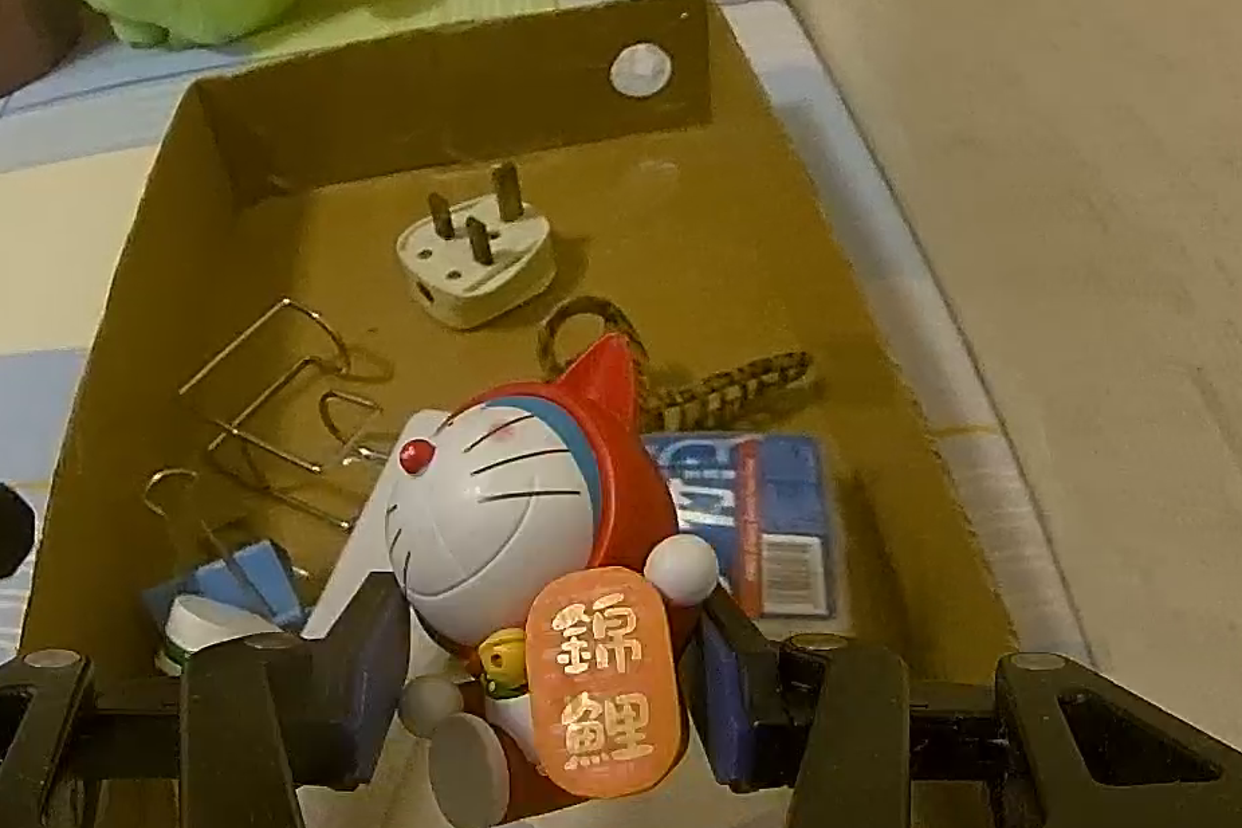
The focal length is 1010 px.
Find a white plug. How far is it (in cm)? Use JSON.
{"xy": [474, 261], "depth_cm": 34.3}
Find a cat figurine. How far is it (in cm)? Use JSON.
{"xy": [533, 491], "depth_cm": 12.5}
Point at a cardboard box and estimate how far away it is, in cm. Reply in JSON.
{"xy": [287, 181], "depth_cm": 41.5}
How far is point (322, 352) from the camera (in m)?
0.351
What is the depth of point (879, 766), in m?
0.071
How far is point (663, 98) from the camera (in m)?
0.405
